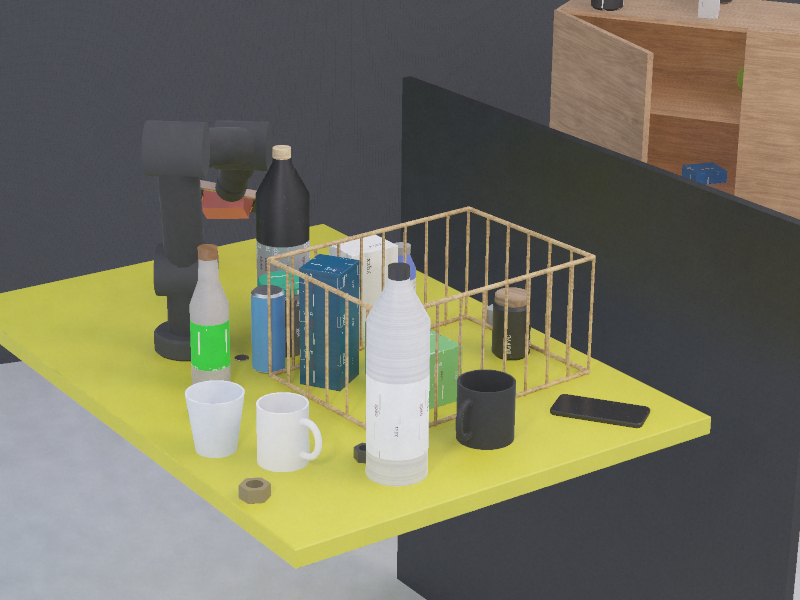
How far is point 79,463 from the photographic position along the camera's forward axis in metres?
4.661

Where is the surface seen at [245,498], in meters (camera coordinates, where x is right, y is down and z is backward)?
(-0.211, 0.271, -2.644)

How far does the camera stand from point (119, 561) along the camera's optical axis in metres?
4.214

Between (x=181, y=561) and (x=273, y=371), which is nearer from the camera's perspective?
(x=273, y=371)

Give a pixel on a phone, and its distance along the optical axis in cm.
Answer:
[600, 411], 291.7 cm

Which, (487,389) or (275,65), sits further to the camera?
(275,65)

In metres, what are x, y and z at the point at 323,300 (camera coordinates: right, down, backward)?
(-0.117, 0.001, -2.953)

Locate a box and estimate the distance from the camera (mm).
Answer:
(348, 284), 2962 mm

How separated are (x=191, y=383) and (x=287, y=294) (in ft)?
0.718

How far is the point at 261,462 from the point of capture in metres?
2.745

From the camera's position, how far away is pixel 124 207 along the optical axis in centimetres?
519.7

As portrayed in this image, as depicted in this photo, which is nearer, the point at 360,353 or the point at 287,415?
the point at 287,415

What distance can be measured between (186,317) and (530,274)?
1.873ft

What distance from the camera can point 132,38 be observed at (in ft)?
16.551

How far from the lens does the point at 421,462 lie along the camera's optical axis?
2701 mm

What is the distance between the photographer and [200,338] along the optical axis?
9.673 feet

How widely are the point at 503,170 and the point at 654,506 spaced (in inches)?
26.42

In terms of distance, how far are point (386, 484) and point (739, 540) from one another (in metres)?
0.795

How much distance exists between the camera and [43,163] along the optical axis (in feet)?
16.637
